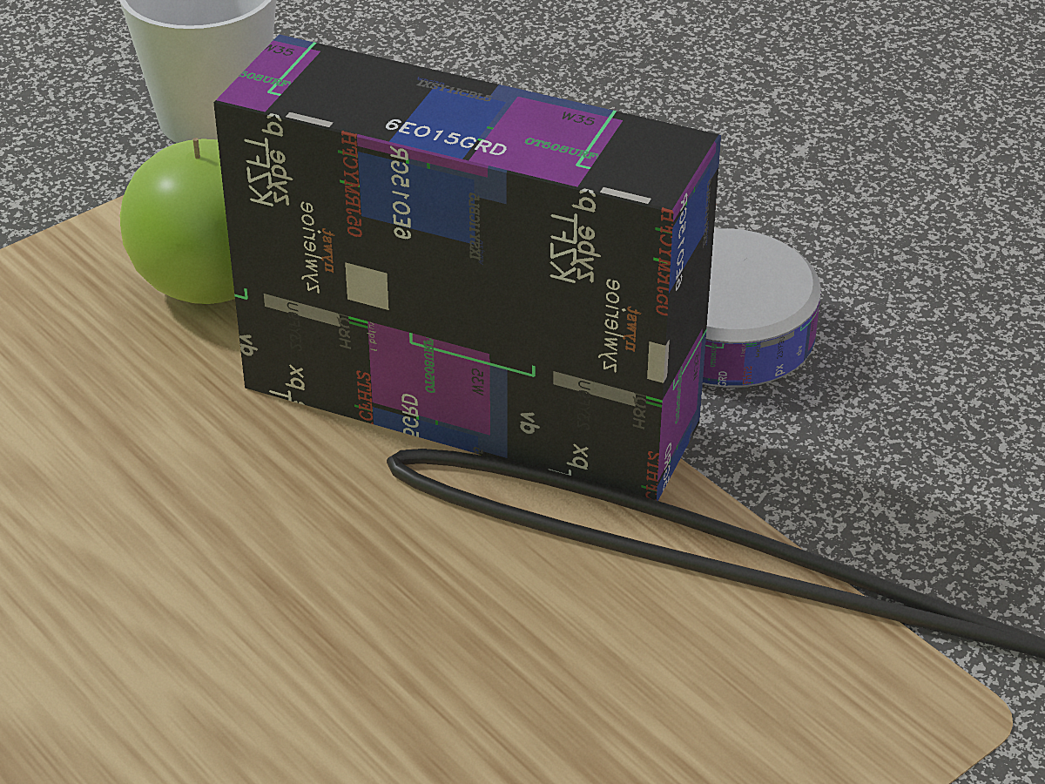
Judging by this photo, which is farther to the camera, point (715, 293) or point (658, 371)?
point (715, 293)

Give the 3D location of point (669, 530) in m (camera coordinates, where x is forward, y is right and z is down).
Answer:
(0.908, 0.063, 0.059)

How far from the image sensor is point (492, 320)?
0.89m

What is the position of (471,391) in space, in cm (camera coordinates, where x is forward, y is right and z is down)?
(92.1, -2.2, 0.0)

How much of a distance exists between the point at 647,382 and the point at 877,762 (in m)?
0.18

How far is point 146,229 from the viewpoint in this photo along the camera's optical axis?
3.224 feet

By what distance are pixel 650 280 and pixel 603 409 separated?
0.251ft

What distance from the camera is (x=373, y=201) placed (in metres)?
0.88

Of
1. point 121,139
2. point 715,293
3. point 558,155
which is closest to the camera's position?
point 558,155

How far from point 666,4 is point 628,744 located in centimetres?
56.0

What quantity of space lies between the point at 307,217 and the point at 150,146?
0.26m

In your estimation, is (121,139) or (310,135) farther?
(121,139)

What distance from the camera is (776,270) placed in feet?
3.25

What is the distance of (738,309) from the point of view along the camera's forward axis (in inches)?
38.15

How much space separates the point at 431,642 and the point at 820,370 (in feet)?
0.81

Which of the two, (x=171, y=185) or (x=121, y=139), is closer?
(x=171, y=185)

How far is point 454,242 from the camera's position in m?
0.87

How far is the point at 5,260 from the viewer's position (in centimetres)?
105.3

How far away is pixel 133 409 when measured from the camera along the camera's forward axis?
0.97m

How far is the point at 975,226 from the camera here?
1078mm

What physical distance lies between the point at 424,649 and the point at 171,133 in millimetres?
394

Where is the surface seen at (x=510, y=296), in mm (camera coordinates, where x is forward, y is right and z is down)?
(878, -5, -39)

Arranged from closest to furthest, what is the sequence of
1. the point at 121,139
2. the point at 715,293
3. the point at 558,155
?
the point at 558,155, the point at 715,293, the point at 121,139
